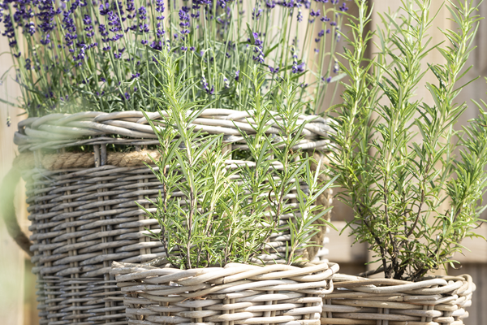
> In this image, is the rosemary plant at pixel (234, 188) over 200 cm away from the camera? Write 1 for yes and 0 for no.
0
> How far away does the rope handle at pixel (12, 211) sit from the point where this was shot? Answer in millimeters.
Maybe 953 mm.
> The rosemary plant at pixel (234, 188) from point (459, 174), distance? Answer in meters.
Straight line: 0.263 m.
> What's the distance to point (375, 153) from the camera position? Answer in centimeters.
Point (375, 153) sits about 81.5 cm away.
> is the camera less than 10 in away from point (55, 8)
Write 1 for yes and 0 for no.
0
